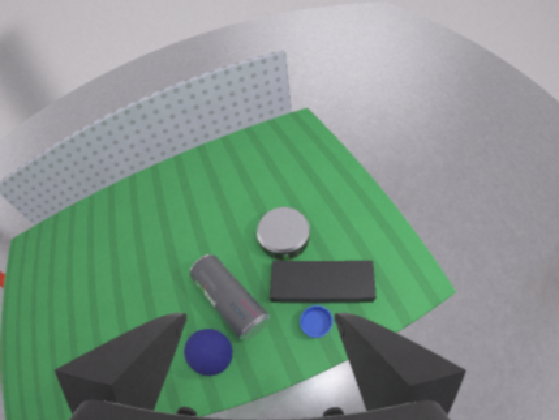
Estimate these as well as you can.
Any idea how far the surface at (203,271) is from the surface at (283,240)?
13 centimeters
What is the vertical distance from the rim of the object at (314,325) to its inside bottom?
2 centimeters
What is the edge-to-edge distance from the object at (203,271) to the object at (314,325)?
4 centimeters
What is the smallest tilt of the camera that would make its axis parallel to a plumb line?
36°
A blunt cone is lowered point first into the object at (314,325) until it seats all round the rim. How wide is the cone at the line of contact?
4 centimeters
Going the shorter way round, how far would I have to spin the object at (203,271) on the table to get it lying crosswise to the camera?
47°
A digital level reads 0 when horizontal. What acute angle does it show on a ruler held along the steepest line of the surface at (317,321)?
0°
